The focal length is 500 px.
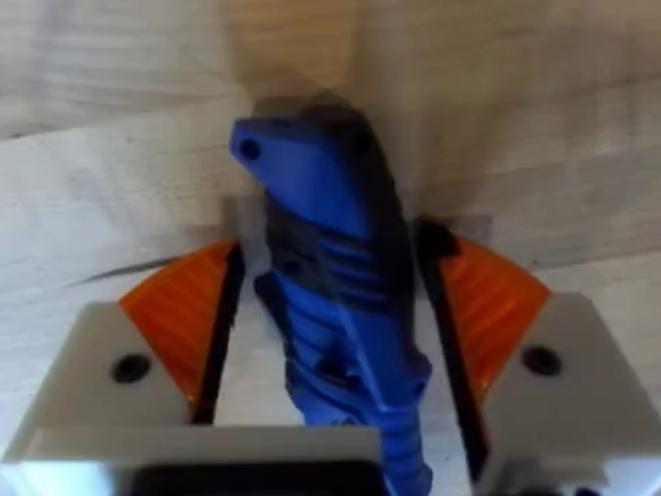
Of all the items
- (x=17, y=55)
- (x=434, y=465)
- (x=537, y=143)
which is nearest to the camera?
(x=17, y=55)

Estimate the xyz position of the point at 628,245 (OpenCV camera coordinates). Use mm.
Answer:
(127, -1, 218)

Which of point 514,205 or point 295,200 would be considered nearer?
point 295,200

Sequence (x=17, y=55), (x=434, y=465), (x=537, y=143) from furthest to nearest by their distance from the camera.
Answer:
1. (x=434, y=465)
2. (x=537, y=143)
3. (x=17, y=55)

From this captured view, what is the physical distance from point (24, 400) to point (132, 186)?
0.121 m

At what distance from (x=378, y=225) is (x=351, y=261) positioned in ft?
0.053

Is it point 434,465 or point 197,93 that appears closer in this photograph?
point 197,93

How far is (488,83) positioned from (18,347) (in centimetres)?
22.5

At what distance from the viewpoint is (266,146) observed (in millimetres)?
181

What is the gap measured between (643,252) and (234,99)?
183 millimetres

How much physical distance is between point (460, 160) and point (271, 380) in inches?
5.09

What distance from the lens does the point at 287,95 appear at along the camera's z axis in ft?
0.604

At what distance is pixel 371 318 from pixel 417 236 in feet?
0.151

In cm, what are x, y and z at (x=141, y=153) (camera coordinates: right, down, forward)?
(-7.2, -3.6, 19.0)

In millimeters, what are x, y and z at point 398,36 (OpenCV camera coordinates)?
(24, -75, 179)

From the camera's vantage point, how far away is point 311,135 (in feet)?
0.579

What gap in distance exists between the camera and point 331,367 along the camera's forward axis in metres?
0.201

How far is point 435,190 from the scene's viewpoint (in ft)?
0.665

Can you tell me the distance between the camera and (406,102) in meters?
0.188

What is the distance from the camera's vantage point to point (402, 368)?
0.641 ft

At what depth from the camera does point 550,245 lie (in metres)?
0.216

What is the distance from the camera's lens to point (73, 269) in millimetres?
207
